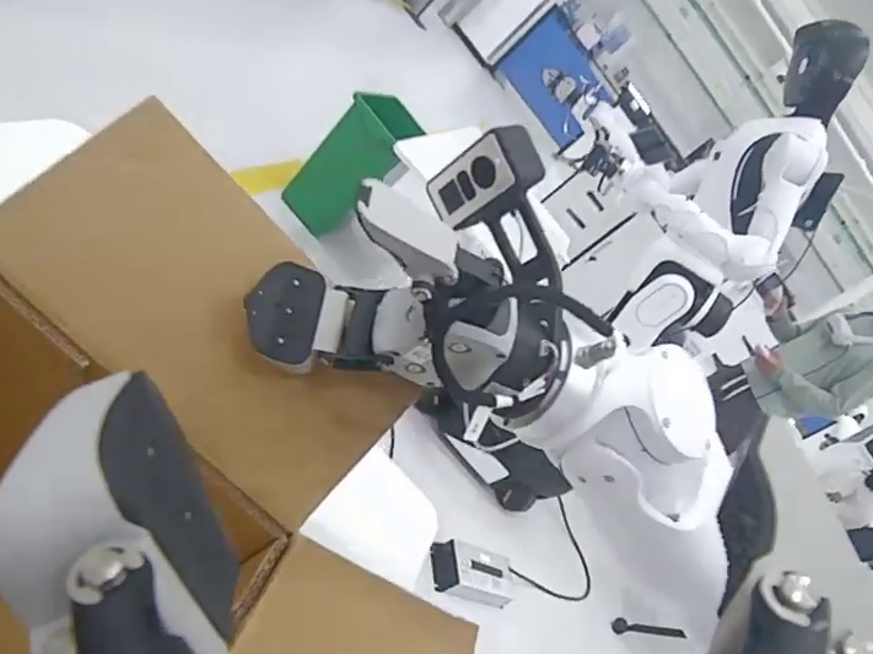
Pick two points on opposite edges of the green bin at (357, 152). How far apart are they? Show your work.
Physical span ≈ 52.8 cm
Edge pixels: (301, 221), (400, 100)
Apparent span = √((400 − 301)² + (221 − 100)²) = 156 px
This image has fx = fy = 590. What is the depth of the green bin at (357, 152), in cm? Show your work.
Distance = focal length × physical span ÷ apparent span = 590 × 52.8 ÷ 156 = 199.7 cm
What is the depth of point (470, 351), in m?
0.291
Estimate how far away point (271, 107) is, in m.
2.464
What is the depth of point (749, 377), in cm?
230.6
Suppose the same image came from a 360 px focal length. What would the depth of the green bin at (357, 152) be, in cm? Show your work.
Distance = focal length × physical span ÷ apparent span = 360 × 52.8 ÷ 156 = 121.8 cm
